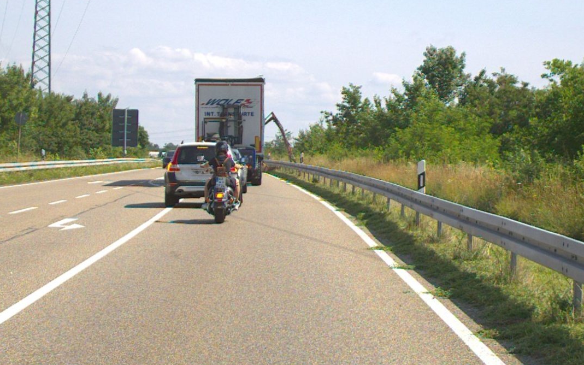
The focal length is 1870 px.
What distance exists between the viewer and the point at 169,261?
22921mm

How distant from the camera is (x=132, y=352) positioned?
13212mm

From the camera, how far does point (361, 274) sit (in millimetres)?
20927

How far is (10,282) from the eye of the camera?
1901 cm

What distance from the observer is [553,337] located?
13.4 meters

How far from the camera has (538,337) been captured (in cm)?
1371

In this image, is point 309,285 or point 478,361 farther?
point 309,285

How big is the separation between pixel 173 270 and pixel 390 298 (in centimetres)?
405

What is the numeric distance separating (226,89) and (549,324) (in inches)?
2190

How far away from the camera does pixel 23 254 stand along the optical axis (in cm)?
2390

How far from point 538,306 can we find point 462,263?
18.5ft

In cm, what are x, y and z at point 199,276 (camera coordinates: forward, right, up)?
(2025, -100, -101)

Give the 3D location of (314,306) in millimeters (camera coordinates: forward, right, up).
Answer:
(16835, 200, -1105)

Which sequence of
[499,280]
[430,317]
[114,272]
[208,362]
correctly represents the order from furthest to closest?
[114,272]
[499,280]
[430,317]
[208,362]

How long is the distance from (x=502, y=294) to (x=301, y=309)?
200cm

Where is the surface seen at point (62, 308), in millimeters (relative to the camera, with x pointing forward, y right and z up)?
(16455, -2022, -1098)

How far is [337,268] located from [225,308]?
5.44 metres

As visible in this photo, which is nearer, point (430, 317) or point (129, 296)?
point (430, 317)

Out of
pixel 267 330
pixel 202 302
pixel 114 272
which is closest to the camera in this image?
pixel 267 330

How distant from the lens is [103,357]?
1281 centimetres

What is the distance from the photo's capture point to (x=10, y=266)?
70.7 ft

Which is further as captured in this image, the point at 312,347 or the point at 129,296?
the point at 129,296

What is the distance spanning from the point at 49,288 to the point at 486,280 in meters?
4.27
